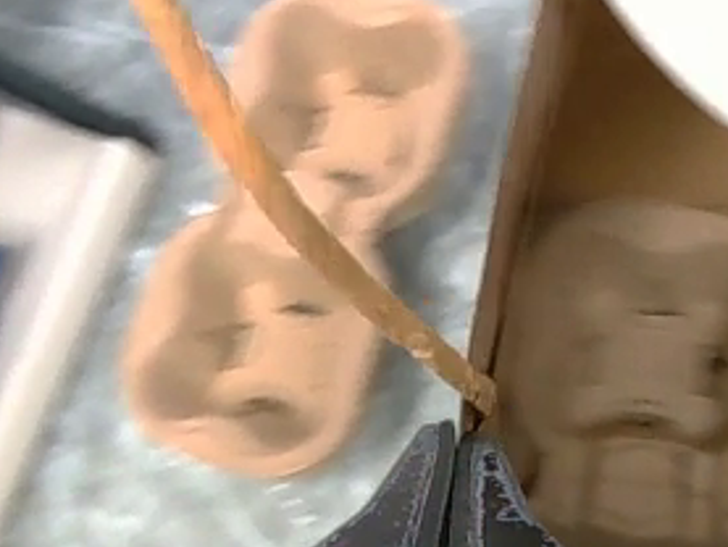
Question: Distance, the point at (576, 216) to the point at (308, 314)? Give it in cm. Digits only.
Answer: 18.8

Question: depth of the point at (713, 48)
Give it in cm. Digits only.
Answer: 11.7

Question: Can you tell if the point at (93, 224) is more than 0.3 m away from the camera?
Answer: yes

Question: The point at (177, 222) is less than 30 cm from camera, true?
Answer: no

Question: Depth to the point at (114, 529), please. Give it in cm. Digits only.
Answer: 47.9

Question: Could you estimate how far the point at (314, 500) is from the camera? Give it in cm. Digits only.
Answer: 45.7

